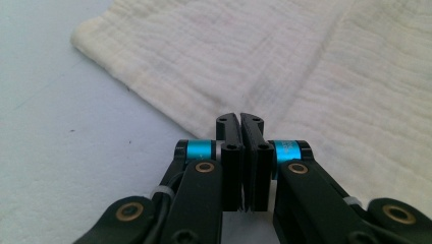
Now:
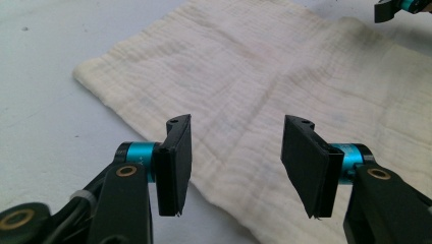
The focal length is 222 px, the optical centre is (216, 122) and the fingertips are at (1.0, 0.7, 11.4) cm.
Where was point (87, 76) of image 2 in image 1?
[88, 41]
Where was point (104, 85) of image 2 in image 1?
[110, 52]
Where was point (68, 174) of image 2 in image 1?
[64, 182]
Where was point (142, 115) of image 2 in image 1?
[161, 86]
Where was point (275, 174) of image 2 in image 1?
[342, 161]
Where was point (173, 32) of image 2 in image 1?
out of view
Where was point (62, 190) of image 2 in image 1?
[58, 204]
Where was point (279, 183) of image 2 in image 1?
[349, 175]
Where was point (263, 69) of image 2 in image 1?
[314, 9]
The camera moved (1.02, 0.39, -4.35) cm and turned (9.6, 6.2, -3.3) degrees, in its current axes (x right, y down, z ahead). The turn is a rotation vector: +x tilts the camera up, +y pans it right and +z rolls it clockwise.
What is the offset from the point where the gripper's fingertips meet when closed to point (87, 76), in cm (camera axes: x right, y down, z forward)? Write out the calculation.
Match in image 1: (88, 41)
Lens distortion: small
Without the rotation = (88, 41) rotated by (-9.6, -6.2, 3.3) degrees = (65, 69)
Parallax in x = 65 - 87 = -22 px
Pixels from centre = 65 - 216 = -151 px
Depth = (focal length * move right - pixels from centre * move ahead) / parallax = (222 * 1.02 - (-151) * (-4.35)) / (-22) = (226.44 - 656.85) / (-22) = -430.41 / (-22) = 19.6 cm
Right of the camera = (x - centre x) * depth / focal length = (87 - 216) * 19.6 / 222 = -11.4 cm
Down from the camera = (y - centre y) * depth / focal length = (76 - 122) * 19.6 / 222 = -4.1 cm
Offset = (right, down, depth) - fingertips = (-11.4, -4.1, 19.6) - (1.0, 0.7, 11.4) = (-12.4, -4.8, 8.2) cm
Would the fingertips close on that exact spot? no
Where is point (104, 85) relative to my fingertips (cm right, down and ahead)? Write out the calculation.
Match in image 1: (110, 52)
Lens distortion: small
Without the rotation = (110, 52) rotated by (-9.6, -6.2, 3.3) degrees = (87, 82)
Parallax in x = 87 - 104 = -17 px
Pixels from centre = 87 - 216 = -129 px
Depth = (focal length * move right - pixels from centre * move ahead) / parallax = (222 * 1.02 - (-129) * (-4.35)) / (-17) = (226.44 - 561.15) / (-17) = -334.71 / (-17) = 19.7 cm
Right of the camera = (x - centre x) * depth / focal length = (104 - 216) * 19.7 / 222 = -9.9 cm
Down from the camera = (y - centre y) * depth / focal length = (85 - 122) * 19.7 / 222 = -3.3 cm
Offset = (right, down, depth) - fingertips = (-9.9, -3.3, 19.7) - (1.0, 0.7, 11.4) = (-10.9, -4.0, 8.3) cm
Would the fingertips close on that exact spot? no
